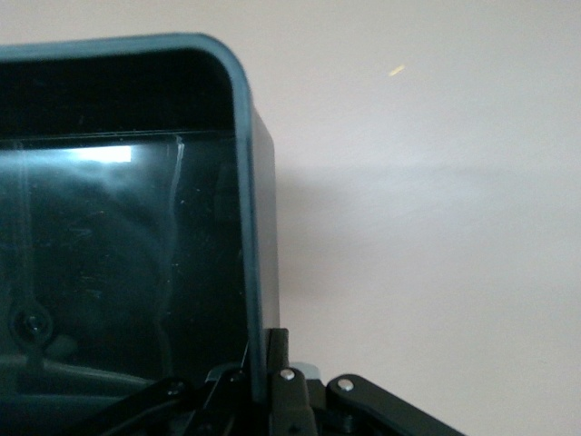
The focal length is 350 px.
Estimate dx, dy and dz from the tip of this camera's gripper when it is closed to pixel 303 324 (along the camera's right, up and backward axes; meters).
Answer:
(0.022, -0.044, -0.183)

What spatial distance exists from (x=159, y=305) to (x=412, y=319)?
0.777 feet

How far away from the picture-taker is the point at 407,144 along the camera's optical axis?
0.324 meters

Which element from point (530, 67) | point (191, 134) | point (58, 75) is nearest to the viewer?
point (58, 75)

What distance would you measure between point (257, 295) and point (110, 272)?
146 mm

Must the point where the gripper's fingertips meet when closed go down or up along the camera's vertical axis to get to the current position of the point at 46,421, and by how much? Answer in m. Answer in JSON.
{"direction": "down", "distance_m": 0.065}

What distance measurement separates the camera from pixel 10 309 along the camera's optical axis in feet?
0.712

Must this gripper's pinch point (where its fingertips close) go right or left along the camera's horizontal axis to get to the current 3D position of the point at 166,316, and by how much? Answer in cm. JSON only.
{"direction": "left", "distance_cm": 6.5}

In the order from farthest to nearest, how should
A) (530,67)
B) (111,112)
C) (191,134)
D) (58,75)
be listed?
(530,67)
(191,134)
(111,112)
(58,75)

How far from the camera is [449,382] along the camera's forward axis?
1.111 feet

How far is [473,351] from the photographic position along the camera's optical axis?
0.334m

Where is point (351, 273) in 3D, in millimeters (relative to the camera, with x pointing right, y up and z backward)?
(57, -52, -338)

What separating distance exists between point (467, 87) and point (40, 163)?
0.338 metres

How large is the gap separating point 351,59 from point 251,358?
29.4cm

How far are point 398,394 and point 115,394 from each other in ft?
0.851

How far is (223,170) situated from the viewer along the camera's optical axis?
0.201 m

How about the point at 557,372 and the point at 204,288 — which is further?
the point at 557,372

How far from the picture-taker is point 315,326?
346mm

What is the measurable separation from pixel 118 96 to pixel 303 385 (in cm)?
12.1

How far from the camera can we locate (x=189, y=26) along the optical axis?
0.334 meters

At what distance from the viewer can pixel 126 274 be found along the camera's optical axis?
20.8cm

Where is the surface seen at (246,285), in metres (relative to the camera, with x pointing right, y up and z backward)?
(-0.013, -0.019, -0.101)

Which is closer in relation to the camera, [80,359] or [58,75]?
[58,75]

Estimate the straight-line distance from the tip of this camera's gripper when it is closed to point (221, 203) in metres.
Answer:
0.085

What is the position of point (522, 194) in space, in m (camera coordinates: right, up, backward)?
(0.210, 0.022, -0.318)

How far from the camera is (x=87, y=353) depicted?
0.705 ft

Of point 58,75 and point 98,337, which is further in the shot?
point 98,337
